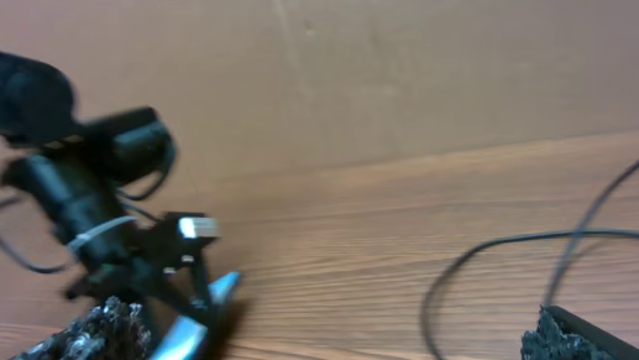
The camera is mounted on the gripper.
**Question:** For the log: distance between the spot at pixel (162, 192) and the spot at pixel (45, 82) in mm? No need to be exact. Digits only.
**Answer:** 556

**Question:** Quick one: depth of the spot at pixel (16, 285) in mm? No need to be exact. Digits only.
**Answer:** 659

**Question:** Tell me how far it is between the spot at pixel (380, 8) and the spot at pixel (16, 285). Report lengths in mm. No need to be exact. Digits only.
**Answer:** 706

**Question:** Is the spot at pixel (162, 192) farther from the camera than the spot at pixel (435, 136)? (Y/N)
**Answer:** Y

